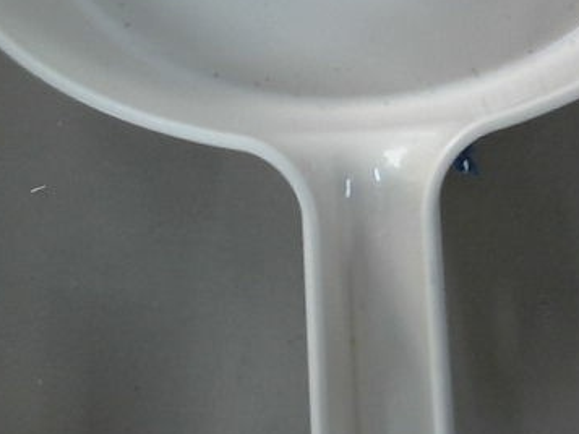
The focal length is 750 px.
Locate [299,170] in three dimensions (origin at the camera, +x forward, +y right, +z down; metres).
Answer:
(0.183, 0.002, -0.011)

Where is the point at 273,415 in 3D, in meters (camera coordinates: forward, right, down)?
(0.244, -0.005, 0.065)

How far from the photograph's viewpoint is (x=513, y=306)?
0.23m

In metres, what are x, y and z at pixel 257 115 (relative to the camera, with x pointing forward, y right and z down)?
(0.214, -0.009, -0.028)

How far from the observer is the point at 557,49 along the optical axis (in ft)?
0.70

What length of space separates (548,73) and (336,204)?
6.7 centimetres

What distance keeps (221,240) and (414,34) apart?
0.09m

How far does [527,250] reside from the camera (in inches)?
8.99

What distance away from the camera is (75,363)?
0.25 meters

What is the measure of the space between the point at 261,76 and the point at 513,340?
0.371ft

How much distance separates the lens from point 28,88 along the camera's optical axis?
250mm

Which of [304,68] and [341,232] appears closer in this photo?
[341,232]

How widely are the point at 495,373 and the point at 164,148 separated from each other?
0.13 m

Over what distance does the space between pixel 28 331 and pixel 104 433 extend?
42 mm

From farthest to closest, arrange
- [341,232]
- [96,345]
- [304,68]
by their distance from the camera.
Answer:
[96,345], [304,68], [341,232]

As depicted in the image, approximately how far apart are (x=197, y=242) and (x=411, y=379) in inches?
3.56

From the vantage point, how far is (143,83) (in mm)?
221

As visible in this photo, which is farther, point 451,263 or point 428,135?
point 451,263

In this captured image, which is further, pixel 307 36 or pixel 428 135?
pixel 307 36

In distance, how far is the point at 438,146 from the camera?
0.18m

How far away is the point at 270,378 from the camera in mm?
244

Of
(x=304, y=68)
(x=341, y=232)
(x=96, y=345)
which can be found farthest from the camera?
(x=96, y=345)

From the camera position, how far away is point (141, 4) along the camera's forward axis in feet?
0.77
